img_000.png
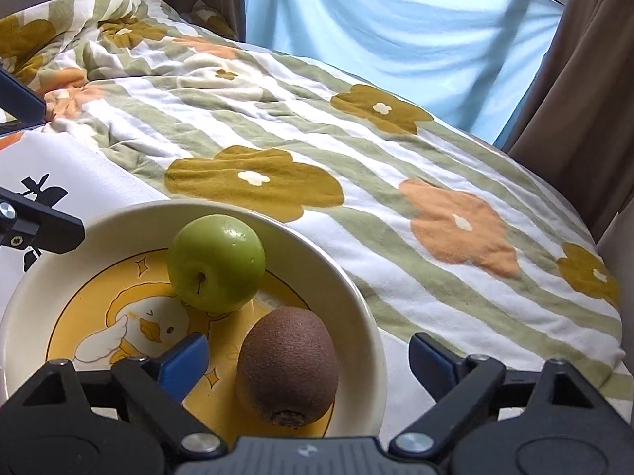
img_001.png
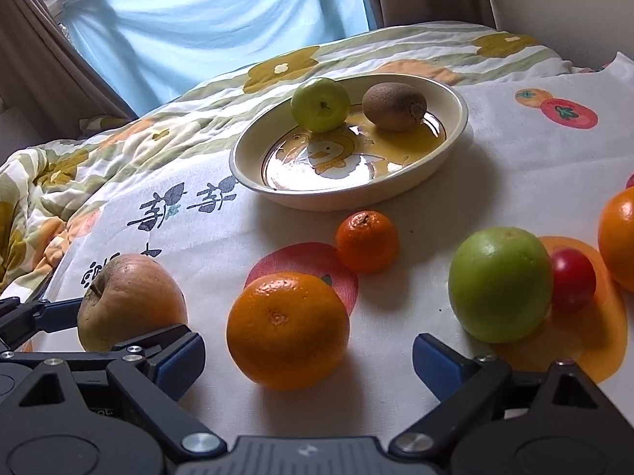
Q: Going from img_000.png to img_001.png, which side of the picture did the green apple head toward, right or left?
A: Right
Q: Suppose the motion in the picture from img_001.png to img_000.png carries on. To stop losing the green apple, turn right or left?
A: Left
